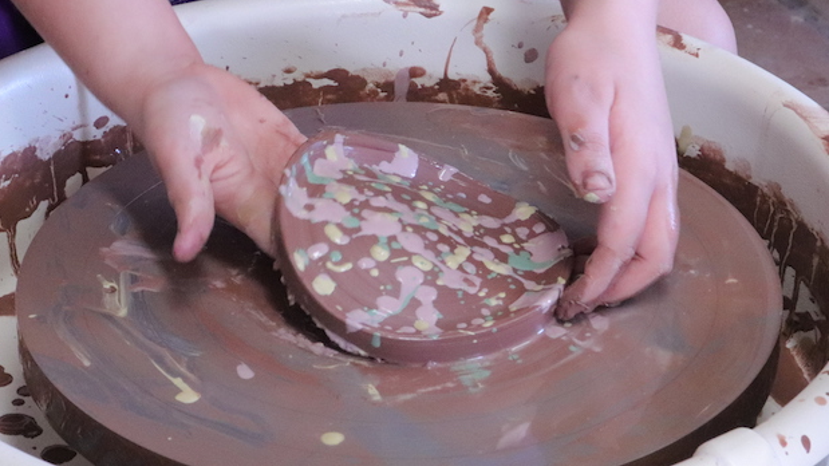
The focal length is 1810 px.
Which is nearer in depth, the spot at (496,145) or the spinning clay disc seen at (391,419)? That would be the spinning clay disc seen at (391,419).
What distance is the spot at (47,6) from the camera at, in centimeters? 88.9 centimeters from the camera.
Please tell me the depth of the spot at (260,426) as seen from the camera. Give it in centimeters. Close to 79.2 centimeters.
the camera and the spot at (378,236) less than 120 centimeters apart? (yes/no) yes
